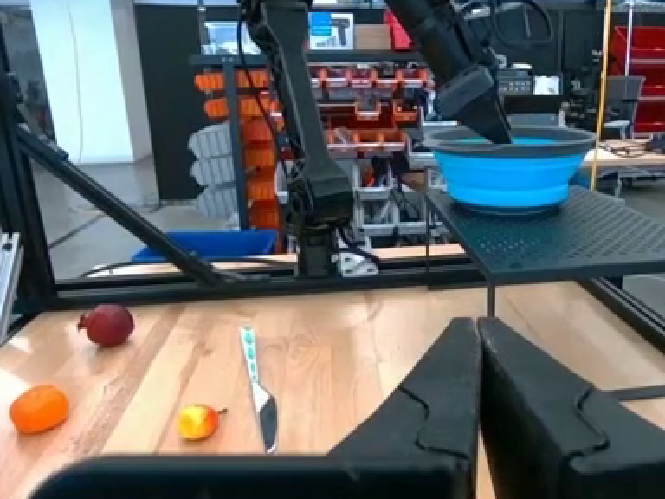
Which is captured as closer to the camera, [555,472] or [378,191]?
[555,472]

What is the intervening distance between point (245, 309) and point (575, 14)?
14.373 ft

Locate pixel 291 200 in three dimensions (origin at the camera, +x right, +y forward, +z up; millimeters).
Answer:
(-52, 776, 67)

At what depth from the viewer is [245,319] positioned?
71.5 centimetres

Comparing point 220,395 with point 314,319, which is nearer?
point 220,395

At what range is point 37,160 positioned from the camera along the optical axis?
0.729m

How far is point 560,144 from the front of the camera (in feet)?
1.780

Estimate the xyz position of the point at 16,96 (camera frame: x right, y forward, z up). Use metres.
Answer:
(-0.367, 0.714, 0.181)

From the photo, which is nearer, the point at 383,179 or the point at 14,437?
the point at 14,437

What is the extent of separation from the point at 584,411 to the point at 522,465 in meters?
0.012

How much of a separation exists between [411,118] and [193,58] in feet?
3.415

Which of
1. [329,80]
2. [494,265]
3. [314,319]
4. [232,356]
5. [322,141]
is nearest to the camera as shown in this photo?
[494,265]

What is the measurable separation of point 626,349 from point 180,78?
3900 mm

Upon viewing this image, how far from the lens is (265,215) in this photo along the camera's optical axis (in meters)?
2.821

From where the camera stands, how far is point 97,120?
5.104 m

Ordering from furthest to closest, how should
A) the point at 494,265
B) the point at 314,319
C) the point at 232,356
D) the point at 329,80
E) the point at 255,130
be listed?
the point at 255,130, the point at 329,80, the point at 314,319, the point at 232,356, the point at 494,265

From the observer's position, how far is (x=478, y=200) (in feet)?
1.945

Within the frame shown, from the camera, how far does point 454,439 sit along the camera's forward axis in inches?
2.34

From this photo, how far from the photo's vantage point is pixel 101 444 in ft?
1.617

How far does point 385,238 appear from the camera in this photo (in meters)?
2.352

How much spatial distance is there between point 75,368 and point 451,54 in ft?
1.653

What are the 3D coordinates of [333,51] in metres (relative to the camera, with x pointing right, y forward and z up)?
(0.010, 2.200, 0.777)

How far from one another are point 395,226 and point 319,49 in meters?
0.764
